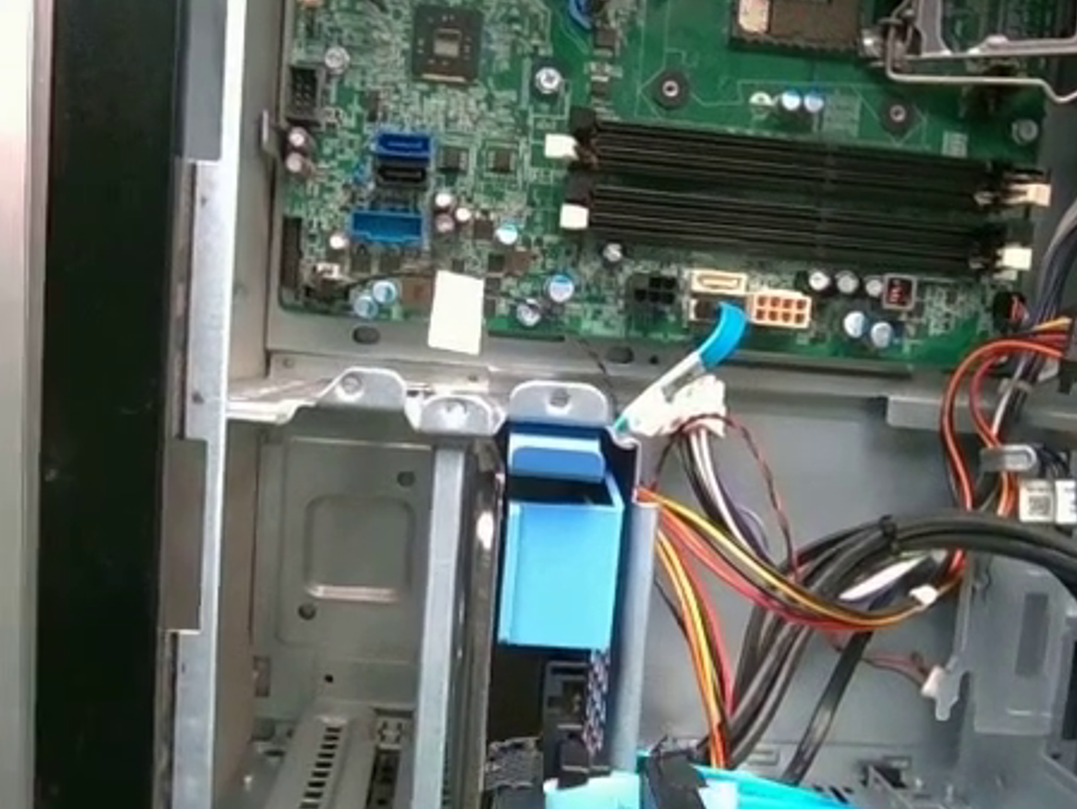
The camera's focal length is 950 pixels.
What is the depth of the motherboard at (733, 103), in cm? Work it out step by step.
Physical size ≈ 25.1 cm
Endpoints: (283, 89), (1041, 114)
Size in the image = sqrt((1041 - 283)^2 + (114 - 89)^2) = 758 px
Distance = focal length * physical size / size in the image = 950 * 25.1 / 758 = 31.5 cm
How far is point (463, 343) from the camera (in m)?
0.26
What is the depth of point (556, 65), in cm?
30.5
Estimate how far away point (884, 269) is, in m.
0.32
